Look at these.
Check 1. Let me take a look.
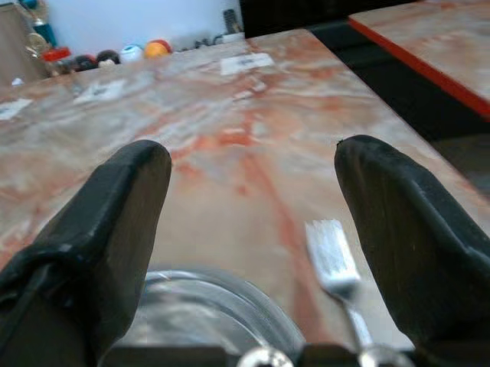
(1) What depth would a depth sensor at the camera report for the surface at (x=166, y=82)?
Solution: about 59.8 centimeters
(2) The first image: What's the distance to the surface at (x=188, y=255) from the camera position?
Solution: about 22.7 centimeters
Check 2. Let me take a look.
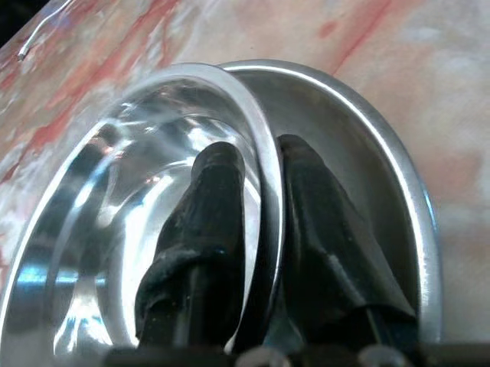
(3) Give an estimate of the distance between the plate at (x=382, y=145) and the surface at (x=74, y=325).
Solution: about 15.8 centimeters
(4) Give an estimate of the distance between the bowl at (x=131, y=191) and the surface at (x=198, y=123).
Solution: about 6.2 centimeters
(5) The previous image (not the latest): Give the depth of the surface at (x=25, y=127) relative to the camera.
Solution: about 52.9 centimeters
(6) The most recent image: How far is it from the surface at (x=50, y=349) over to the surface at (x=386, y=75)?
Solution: about 20.0 centimeters
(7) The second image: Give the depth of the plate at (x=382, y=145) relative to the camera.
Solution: about 10.0 centimeters
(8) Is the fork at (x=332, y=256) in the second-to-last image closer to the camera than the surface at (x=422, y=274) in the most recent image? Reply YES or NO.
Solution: NO
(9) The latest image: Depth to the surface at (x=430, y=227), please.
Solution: about 8.7 centimeters
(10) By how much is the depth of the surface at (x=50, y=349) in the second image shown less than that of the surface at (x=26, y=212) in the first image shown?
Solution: 17.3 centimeters
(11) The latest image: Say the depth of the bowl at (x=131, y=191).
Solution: about 16.9 centimeters
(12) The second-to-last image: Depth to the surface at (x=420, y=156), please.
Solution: about 27.9 centimeters
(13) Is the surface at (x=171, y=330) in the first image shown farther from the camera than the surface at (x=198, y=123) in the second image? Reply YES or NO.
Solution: YES
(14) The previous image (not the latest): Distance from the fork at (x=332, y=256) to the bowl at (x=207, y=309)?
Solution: about 8.8 centimeters
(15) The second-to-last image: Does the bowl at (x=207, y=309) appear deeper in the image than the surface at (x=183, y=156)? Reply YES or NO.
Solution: NO
